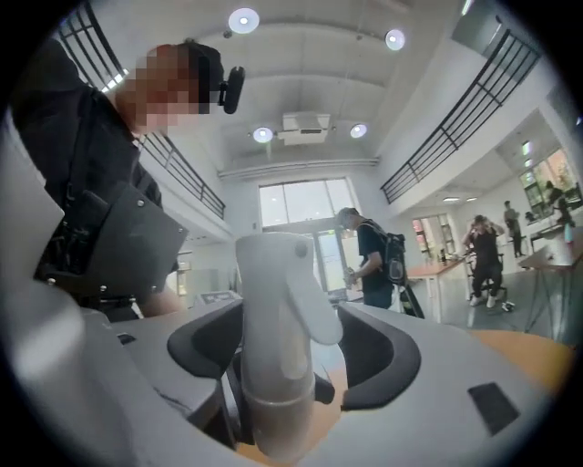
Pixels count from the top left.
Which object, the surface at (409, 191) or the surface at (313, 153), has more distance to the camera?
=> surface at (313, 153)
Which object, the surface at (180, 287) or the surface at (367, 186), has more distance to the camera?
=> surface at (367, 186)
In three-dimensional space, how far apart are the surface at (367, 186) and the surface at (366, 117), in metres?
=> 3.45
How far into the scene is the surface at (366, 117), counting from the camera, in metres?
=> 4.88
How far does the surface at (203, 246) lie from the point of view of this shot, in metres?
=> 5.36
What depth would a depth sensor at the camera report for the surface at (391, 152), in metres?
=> 5.16
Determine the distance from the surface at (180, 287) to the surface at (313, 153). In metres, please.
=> 9.17
